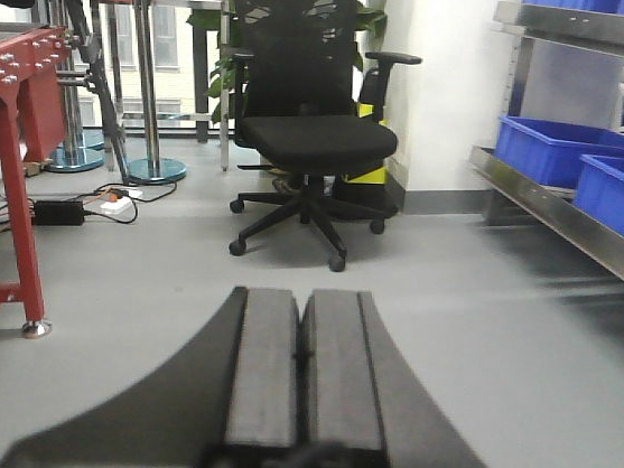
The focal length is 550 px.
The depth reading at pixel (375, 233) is 224 cm.
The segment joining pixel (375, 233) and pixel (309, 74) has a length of 70 cm.
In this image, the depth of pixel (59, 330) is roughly 155 cm.
